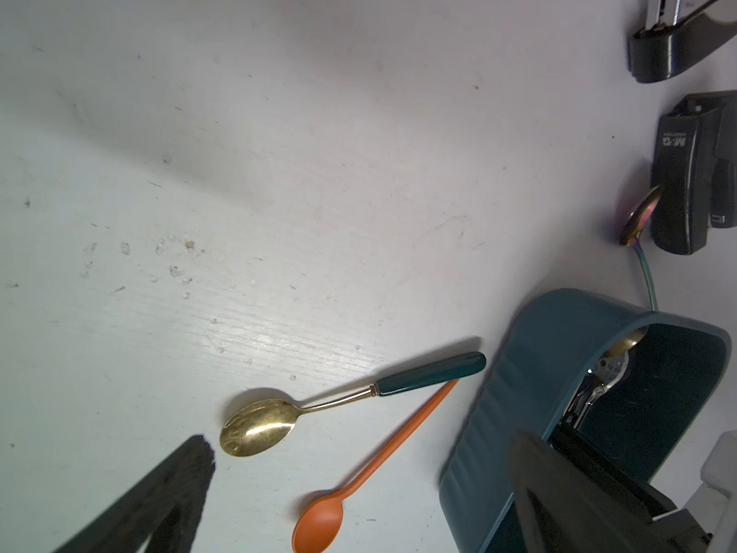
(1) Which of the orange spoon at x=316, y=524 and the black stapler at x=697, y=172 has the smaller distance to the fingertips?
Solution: The orange spoon
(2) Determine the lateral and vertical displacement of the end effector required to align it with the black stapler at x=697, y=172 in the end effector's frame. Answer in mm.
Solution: 218 mm right, 52 mm up
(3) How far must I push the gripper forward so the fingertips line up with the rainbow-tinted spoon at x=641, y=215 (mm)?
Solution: 156 mm
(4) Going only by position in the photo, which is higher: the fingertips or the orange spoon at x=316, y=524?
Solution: The fingertips
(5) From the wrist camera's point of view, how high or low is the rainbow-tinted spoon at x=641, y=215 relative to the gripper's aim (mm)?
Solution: 21 mm up
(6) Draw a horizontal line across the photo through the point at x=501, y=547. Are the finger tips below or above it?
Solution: Above
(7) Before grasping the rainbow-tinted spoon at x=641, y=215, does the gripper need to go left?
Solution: Nope
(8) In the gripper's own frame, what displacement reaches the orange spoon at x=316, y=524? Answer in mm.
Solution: 39 mm left, 191 mm down, 73 mm forward
